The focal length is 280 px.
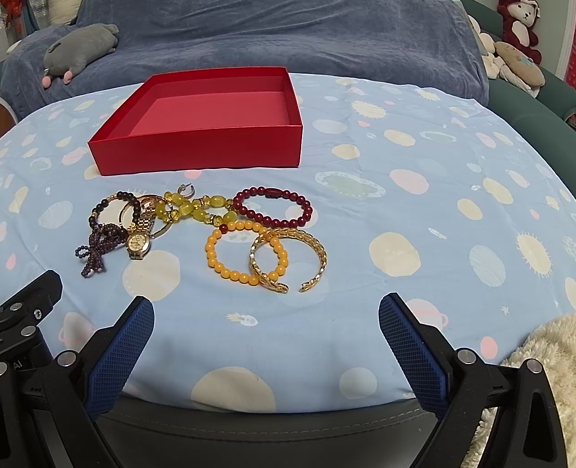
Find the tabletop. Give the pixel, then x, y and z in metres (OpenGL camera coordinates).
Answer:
[469, 171], at (0.256, 0.084, -0.326)

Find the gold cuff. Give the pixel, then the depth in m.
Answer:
(288,261), 0.218 m

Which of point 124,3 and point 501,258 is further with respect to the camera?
point 124,3

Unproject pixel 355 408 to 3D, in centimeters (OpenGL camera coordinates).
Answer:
(4.4, -11.0, -14.9)

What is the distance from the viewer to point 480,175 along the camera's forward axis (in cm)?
32.3

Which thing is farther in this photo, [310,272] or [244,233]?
[244,233]

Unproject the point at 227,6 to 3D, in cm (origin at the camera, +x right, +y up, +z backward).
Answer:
(-26.4, 107.2, -98.0)

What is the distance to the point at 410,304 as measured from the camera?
195 millimetres

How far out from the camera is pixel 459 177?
31.3 centimetres

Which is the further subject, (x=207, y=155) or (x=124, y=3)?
(x=124, y=3)

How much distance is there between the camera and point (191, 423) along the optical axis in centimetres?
13.0

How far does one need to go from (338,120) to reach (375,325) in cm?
30.6

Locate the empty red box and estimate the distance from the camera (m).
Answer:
[198,144], 0.264 m

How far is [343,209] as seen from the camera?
259mm

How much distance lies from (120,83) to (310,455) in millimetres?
1169

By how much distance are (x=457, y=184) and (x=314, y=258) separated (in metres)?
0.22

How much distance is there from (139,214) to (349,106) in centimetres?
36.3

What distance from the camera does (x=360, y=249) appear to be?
0.23 metres

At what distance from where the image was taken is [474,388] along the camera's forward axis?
54mm

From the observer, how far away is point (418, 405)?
144mm
